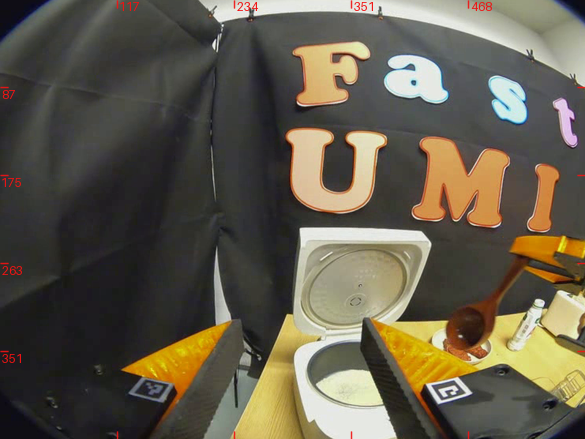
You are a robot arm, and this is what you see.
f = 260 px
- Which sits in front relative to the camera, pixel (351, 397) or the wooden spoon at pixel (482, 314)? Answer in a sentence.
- Weighing pixel (351, 397) against the wooden spoon at pixel (482, 314) for camera distance, the nearer is the wooden spoon at pixel (482, 314).
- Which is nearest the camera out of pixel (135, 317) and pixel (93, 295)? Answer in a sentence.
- Of pixel (135, 317) and pixel (93, 295), the one in front from the camera's view is pixel (93, 295).
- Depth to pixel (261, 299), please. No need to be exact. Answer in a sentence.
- The distance between the camera and pixel (261, 299) comes out to 1027mm.
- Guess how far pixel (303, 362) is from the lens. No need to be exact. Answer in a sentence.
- The distance from the camera to pixel (303, 362) is 394mm.
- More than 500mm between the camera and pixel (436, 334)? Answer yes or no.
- yes
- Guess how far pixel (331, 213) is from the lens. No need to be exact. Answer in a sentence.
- The range from the camera to pixel (331, 213) is 867mm.
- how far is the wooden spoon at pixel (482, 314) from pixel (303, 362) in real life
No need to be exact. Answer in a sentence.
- The distance separating pixel (303, 362) and the wooden spoon at pixel (482, 314) is roughly 318mm.
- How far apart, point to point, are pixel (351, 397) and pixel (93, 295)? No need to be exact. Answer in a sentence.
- Pixel (93, 295) lies at a distance from pixel (351, 397) of about 606mm.
